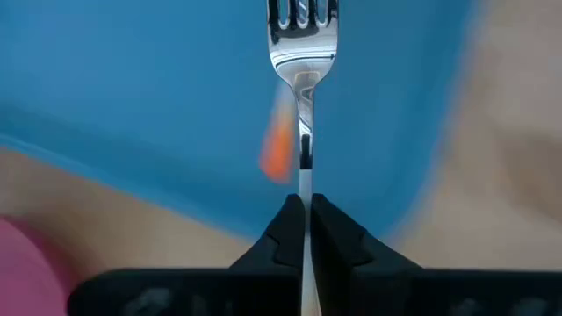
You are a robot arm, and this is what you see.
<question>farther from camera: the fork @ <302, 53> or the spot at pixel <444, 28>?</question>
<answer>spot at pixel <444, 28></answer>
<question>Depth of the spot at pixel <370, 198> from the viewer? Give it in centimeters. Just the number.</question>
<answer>17.8</answer>
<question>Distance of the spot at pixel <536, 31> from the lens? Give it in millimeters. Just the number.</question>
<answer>162</answer>
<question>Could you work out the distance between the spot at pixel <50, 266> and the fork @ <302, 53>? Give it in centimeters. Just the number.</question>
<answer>25.9</answer>
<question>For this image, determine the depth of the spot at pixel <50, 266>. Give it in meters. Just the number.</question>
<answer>0.224</answer>
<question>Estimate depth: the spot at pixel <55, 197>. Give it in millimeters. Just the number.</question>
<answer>247</answer>
